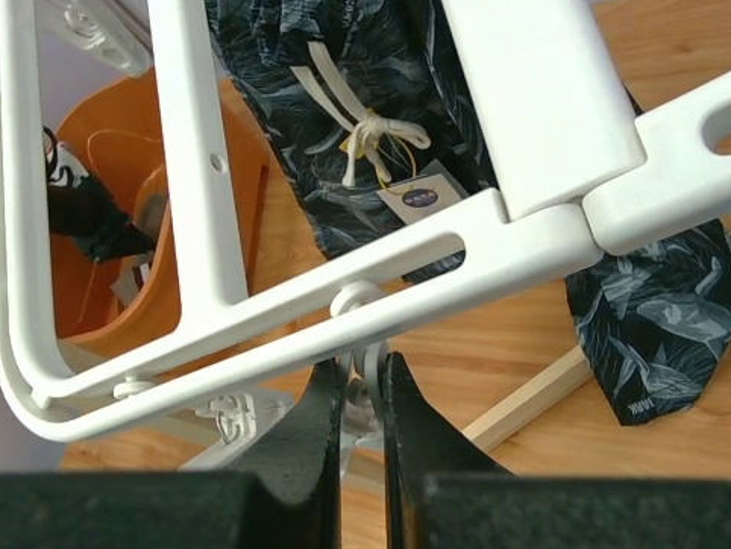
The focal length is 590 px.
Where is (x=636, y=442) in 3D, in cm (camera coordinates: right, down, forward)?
(21.2, 13.1, 44.9)

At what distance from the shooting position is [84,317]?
2.597ft

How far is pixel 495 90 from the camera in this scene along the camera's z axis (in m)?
0.106

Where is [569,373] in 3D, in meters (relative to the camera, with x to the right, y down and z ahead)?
(0.162, 0.079, 0.462)

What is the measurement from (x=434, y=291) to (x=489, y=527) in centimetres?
6.9

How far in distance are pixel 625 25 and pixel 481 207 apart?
64.2 centimetres

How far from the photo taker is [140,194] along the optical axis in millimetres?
908

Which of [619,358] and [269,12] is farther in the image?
[619,358]

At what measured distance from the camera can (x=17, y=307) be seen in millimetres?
180

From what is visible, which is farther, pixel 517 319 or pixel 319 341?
pixel 517 319

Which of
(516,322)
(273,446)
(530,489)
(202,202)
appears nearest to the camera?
(530,489)

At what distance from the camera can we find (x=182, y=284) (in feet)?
0.456

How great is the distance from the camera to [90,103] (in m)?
0.802

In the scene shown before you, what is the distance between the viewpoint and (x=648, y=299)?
0.444 meters

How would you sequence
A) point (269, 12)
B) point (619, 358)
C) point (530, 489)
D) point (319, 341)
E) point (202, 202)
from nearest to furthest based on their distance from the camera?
point (530, 489) → point (319, 341) → point (202, 202) → point (269, 12) → point (619, 358)

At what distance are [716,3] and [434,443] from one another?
67.3 centimetres

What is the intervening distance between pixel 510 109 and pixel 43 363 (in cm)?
15.2

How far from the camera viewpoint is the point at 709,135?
90 mm

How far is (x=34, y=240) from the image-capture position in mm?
190

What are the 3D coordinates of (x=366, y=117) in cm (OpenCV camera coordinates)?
(0.1, -10.4, 39.3)

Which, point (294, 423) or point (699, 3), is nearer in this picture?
point (294, 423)

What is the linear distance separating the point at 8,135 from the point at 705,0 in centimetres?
65.6

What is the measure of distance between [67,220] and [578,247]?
702mm
